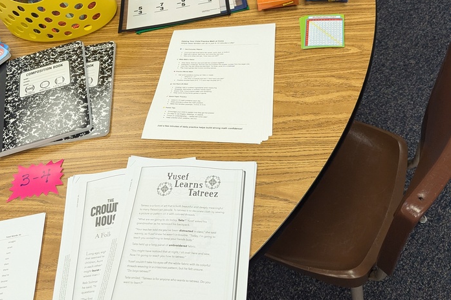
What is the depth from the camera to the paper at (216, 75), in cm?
88.7
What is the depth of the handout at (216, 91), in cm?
88.7
